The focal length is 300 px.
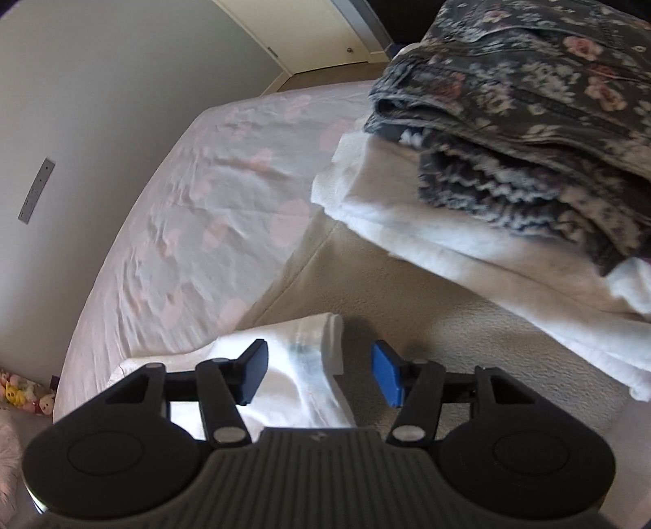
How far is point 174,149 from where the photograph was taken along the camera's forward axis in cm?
101.6

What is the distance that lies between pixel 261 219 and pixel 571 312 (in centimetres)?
38.5

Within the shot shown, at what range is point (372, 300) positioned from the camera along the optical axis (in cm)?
19.5

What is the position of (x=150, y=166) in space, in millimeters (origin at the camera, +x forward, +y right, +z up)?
(1619, -1072, 671)

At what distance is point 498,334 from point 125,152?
202.5 cm

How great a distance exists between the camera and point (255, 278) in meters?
0.38

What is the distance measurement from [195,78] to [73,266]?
4.788ft

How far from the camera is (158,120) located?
1.53m

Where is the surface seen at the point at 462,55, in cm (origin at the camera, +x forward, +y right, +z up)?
(12.9, 8.3, 12.7)

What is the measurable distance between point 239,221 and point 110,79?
5.778ft

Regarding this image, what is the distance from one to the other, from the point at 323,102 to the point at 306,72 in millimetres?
1758

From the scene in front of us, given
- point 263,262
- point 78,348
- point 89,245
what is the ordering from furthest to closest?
point 89,245 > point 78,348 > point 263,262

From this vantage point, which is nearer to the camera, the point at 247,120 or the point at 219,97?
the point at 247,120

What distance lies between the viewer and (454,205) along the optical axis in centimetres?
13.0

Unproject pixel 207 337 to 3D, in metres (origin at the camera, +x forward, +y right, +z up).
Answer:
(0.385, -0.153, -0.086)

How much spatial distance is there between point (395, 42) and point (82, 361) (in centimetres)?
200.0

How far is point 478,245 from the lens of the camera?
0.13m

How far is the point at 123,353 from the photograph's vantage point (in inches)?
21.31

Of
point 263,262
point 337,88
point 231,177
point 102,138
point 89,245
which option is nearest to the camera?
point 263,262

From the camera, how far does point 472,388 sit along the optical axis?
7.7 cm

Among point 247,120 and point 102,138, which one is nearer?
point 247,120

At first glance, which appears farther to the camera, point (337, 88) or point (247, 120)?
point (247, 120)

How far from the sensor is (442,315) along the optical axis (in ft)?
0.54
